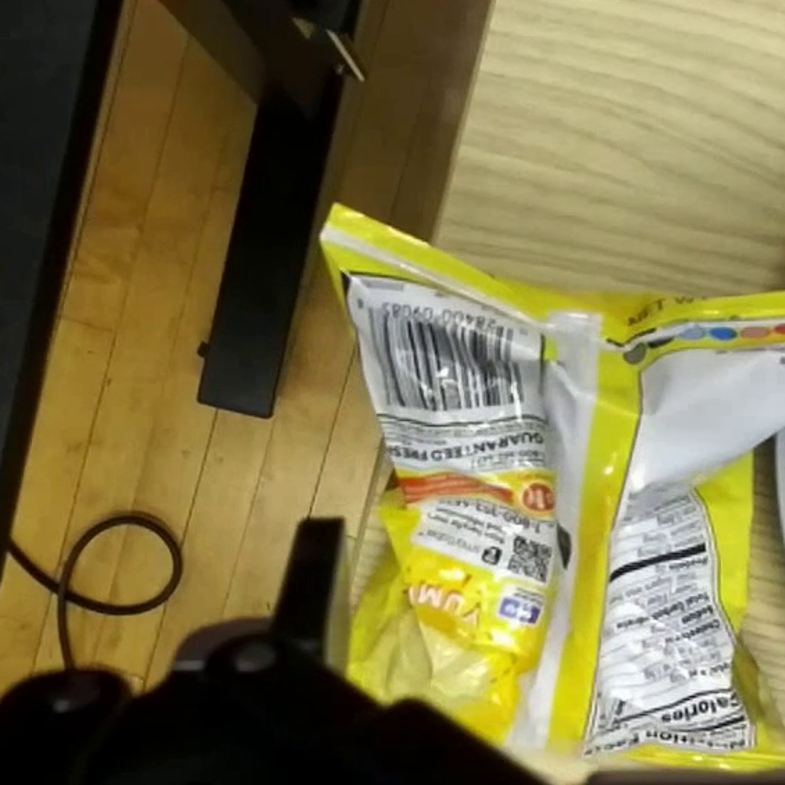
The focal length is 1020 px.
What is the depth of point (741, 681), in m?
0.26
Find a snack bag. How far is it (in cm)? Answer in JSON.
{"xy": [578, 409], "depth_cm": 21.1}
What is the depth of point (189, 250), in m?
1.01
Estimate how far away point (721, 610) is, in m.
0.25
